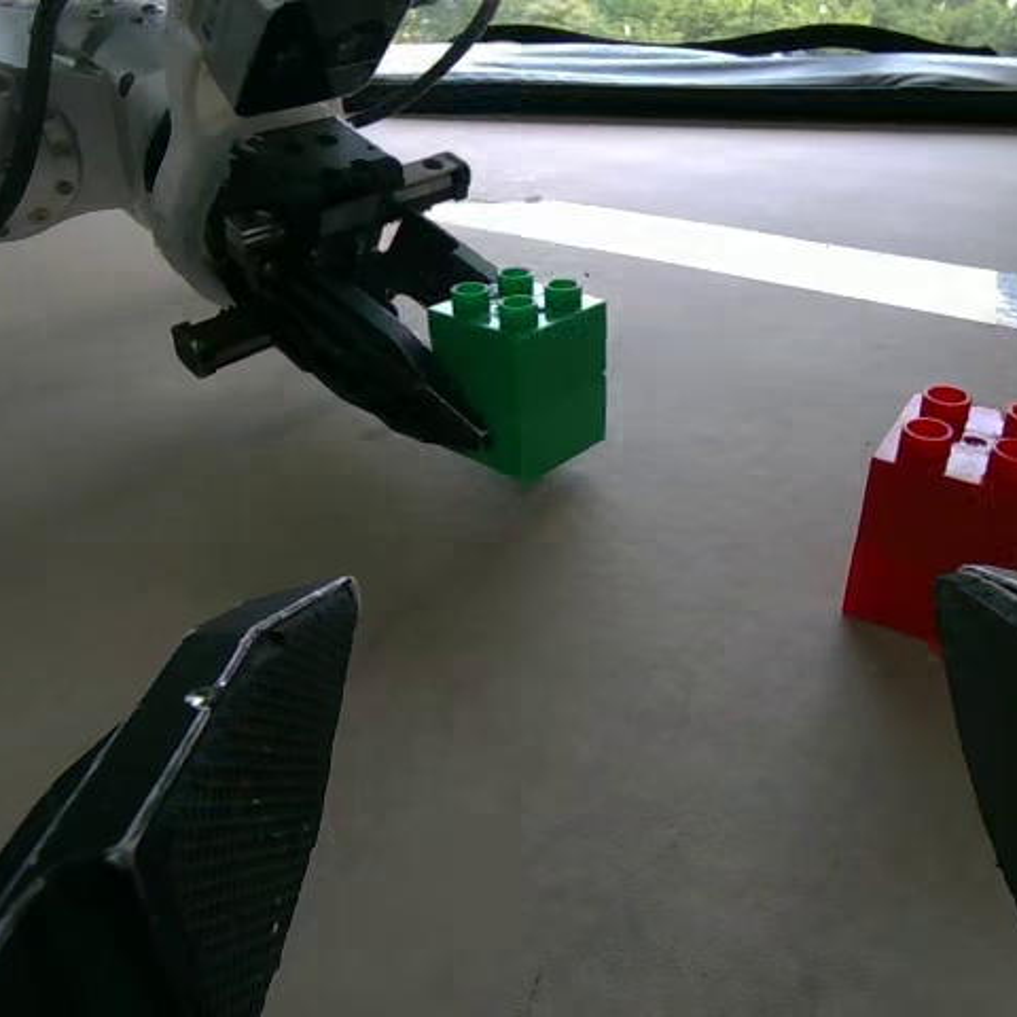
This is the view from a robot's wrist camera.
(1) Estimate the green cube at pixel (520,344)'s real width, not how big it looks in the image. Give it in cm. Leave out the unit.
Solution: 3.8
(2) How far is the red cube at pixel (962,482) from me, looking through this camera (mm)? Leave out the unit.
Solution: 156
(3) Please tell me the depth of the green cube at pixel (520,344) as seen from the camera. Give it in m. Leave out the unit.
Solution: 0.197
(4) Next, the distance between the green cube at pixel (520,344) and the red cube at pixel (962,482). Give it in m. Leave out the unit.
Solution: 0.101
